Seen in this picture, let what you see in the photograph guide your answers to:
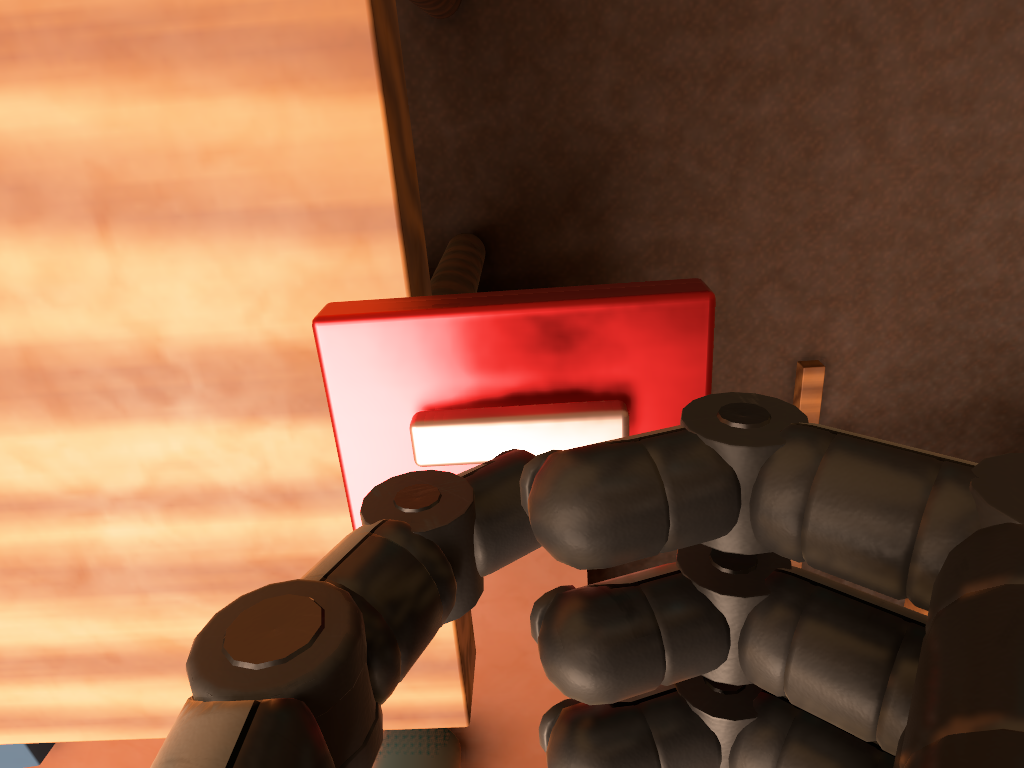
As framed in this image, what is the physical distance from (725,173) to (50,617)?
0.959 metres

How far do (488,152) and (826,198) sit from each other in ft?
1.656

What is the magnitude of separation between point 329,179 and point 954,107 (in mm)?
1048

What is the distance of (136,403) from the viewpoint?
26.9 centimetres

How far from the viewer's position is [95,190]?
0.236 m

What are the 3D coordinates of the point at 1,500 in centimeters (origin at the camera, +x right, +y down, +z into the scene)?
(-21.5, 4.9, 28.8)

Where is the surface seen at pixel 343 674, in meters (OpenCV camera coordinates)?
(-0.021, 0.036, 0.084)

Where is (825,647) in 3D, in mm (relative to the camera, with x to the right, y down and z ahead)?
(39, 33, 85)

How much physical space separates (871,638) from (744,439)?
0.095 feet

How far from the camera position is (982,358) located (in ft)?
3.637

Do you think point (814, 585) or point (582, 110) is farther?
point (582, 110)

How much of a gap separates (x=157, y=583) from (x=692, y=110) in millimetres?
915

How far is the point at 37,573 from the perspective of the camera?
11.94 inches

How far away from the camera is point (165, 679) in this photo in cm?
32.8

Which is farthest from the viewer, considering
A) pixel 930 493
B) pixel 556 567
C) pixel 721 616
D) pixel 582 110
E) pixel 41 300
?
pixel 582 110

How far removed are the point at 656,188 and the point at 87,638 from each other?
903 millimetres

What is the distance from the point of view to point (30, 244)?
0.244 metres

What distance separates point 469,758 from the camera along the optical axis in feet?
2.290

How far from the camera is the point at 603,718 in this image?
4.05 inches

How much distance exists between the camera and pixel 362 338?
0.153 m

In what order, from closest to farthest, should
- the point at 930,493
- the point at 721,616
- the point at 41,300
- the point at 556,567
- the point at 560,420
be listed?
the point at 930,493, the point at 721,616, the point at 560,420, the point at 41,300, the point at 556,567

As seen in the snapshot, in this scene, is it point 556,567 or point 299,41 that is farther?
point 556,567

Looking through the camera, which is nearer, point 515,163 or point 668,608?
point 668,608
